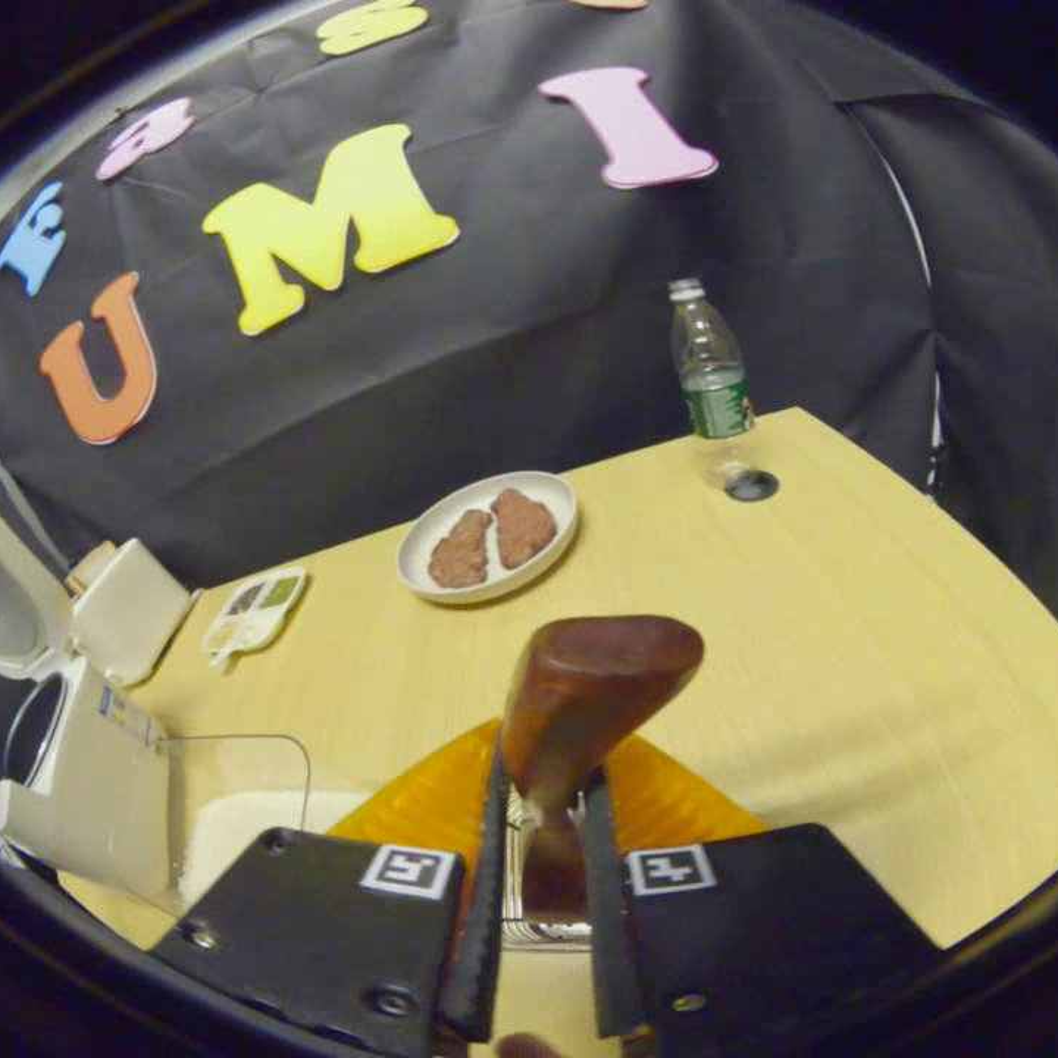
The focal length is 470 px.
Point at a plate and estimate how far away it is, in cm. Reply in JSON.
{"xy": [534, 482], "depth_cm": 53.5}
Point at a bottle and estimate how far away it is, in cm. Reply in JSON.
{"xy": [710, 369], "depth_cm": 36.9}
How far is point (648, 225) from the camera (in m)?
0.50
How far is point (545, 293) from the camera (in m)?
0.55
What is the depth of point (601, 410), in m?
0.65
